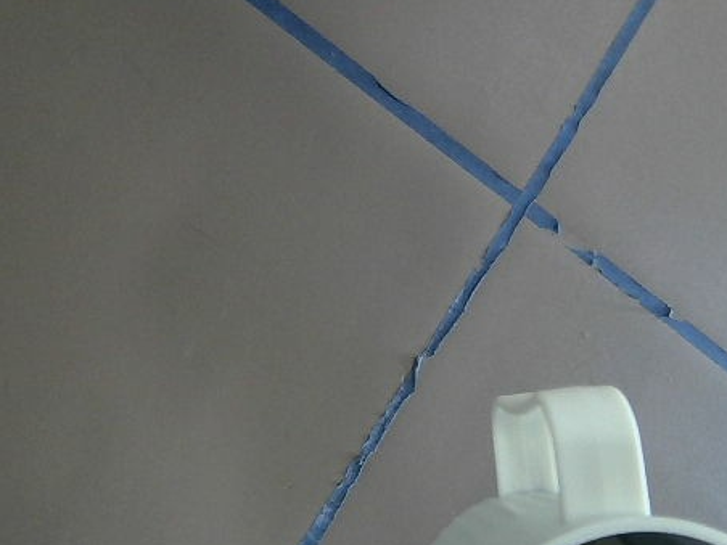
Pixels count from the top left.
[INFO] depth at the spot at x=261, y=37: 38.3 cm.
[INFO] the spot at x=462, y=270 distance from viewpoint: 42.2 cm.
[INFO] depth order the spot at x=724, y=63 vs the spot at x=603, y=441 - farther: The spot at x=724, y=63.
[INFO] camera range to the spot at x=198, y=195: 38.0 cm.
